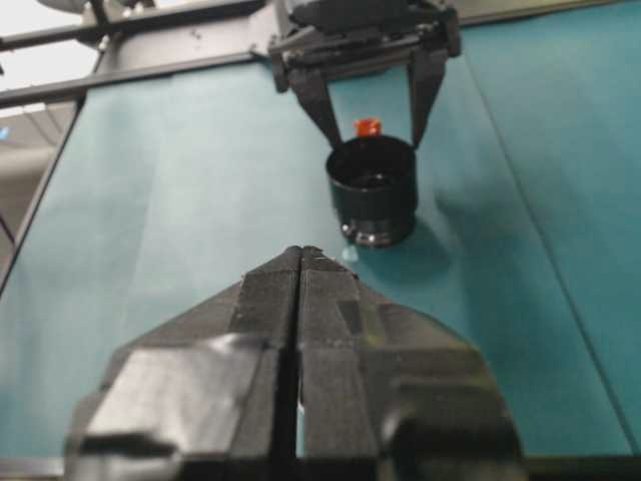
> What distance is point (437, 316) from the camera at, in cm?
44.6 cm
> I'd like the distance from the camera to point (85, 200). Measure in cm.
60.9 cm
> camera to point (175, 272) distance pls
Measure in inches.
20.4 in
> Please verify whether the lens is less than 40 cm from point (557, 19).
no
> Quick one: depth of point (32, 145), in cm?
101.7 cm
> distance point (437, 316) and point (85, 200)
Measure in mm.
369 mm
